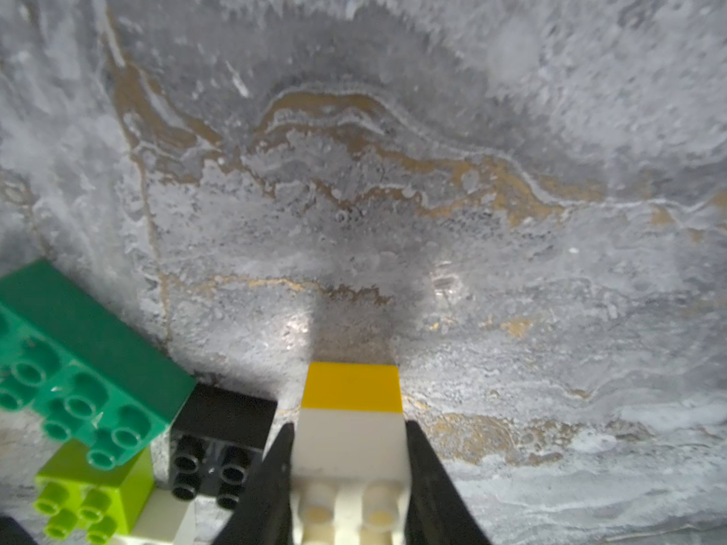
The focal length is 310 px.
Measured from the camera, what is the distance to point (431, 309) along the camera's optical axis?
10.0 cm

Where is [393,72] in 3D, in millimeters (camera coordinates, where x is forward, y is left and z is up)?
(72, -7, 45)

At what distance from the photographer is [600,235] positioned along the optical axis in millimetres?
89

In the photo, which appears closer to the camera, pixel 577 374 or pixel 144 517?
pixel 577 374

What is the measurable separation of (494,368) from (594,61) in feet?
0.282

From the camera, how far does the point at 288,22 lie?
0.068m

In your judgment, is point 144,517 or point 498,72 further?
point 144,517

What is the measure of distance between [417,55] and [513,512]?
17.6cm

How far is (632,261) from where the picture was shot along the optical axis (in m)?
0.093

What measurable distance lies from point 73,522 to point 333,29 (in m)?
0.190

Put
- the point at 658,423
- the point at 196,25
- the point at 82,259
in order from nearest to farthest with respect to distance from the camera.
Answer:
the point at 196,25 → the point at 82,259 → the point at 658,423

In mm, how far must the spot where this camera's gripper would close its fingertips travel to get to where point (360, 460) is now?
20

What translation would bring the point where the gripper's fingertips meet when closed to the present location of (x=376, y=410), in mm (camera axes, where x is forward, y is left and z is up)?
(-6, -7, 11)

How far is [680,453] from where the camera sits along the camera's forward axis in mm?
127

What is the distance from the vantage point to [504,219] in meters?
0.087

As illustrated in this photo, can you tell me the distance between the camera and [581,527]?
0.148m

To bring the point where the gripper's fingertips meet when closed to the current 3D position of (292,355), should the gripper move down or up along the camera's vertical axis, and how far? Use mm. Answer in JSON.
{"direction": "up", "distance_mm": 22}

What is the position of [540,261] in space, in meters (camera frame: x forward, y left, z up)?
(0.093, -0.052, 0.003)

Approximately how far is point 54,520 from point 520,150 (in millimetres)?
205

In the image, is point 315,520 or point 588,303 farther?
point 588,303

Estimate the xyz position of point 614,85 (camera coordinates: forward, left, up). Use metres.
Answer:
(0.074, -0.060, 0.042)

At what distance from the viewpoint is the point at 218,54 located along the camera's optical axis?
0.071 m

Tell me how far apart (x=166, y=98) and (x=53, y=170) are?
4.0 centimetres

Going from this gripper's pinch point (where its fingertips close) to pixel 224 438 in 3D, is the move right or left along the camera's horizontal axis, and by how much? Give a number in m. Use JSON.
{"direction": "left", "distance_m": 0.044}

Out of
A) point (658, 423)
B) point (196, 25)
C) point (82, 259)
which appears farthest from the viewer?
point (658, 423)

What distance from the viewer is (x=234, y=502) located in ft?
0.368

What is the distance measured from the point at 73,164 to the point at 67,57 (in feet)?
0.081
